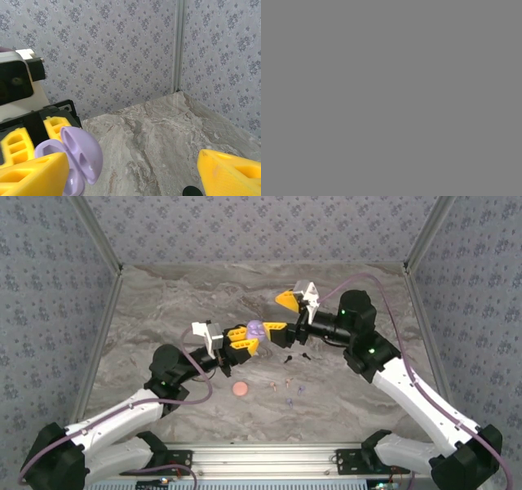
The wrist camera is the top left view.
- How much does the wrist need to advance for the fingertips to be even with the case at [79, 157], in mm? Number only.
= 10
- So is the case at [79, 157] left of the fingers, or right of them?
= left
